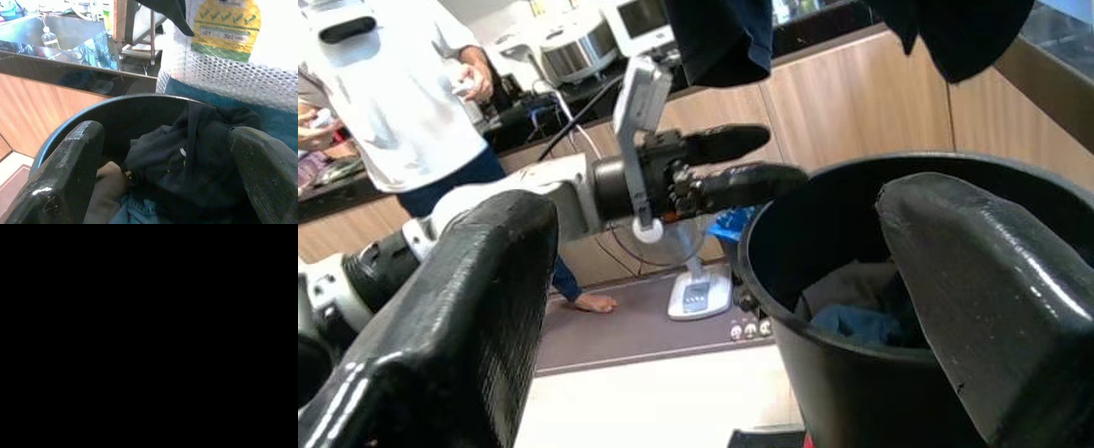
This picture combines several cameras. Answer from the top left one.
Of the point at (285, 61) and the point at (166, 91), the one sitting further away is the point at (166, 91).
The depth at the point at (114, 187) is 30.5 cm.
From the viewpoint of this photo, the dark clothes seen at (191, 164) are 26.0 cm away.
